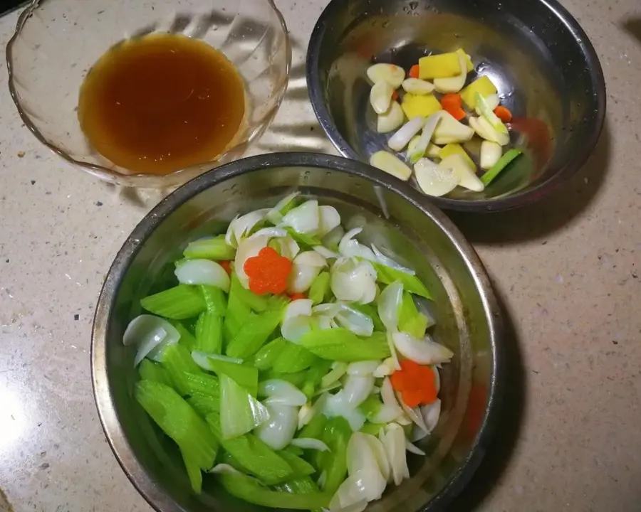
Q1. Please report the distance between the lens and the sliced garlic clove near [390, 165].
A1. Approx. 510 millimeters

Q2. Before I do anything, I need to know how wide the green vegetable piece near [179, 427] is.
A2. Approx. 17 millimeters

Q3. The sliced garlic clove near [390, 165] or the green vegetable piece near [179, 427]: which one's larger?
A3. The green vegetable piece

